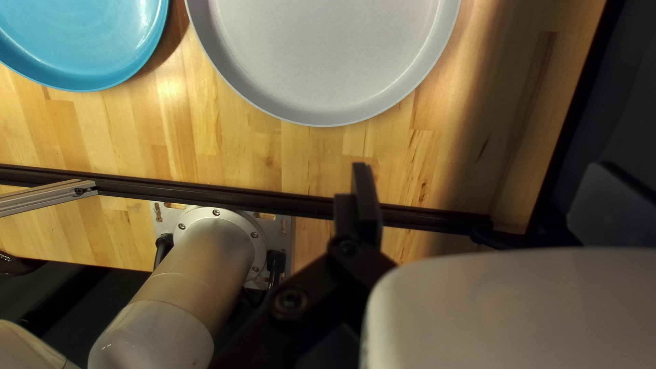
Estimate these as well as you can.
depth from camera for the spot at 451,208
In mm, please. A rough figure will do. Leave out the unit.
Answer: 433
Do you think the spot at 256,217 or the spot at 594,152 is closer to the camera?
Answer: spot at 594,152
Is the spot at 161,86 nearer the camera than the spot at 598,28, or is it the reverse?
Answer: spot at 598,28
